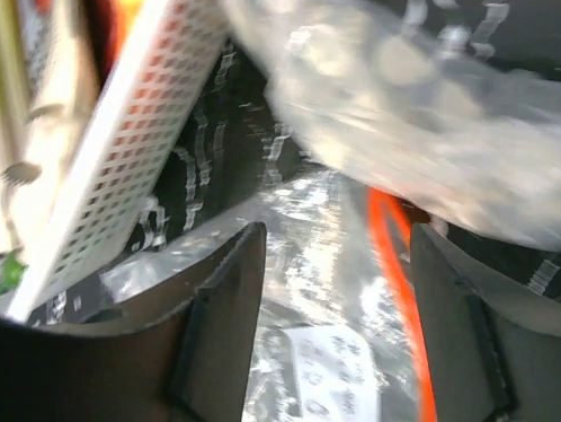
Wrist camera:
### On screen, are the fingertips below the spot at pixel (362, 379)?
No.

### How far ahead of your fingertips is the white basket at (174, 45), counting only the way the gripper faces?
That'd be 12.7 centimeters.

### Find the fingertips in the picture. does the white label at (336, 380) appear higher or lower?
In the picture, the white label at (336, 380) appears lower than the fingertips.

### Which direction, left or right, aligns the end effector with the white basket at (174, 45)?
Going by the photo, left.

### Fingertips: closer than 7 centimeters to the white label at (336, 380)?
no

